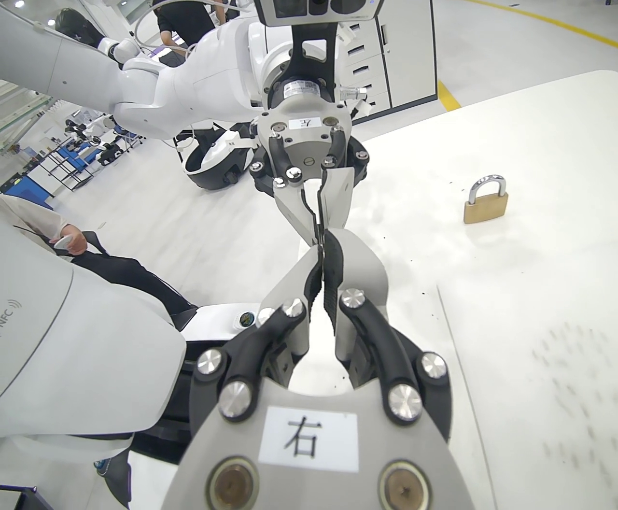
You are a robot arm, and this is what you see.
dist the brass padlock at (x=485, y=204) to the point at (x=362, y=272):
24.4 cm
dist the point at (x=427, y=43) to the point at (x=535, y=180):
204.5 cm
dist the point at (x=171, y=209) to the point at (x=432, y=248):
319.4 cm
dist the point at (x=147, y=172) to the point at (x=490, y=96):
494.9 cm
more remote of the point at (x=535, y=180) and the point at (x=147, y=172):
The point at (x=147, y=172)
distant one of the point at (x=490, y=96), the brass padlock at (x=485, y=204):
The point at (x=490, y=96)
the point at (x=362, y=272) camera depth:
9.5 cm
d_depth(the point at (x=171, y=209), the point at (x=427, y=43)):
116.4 cm
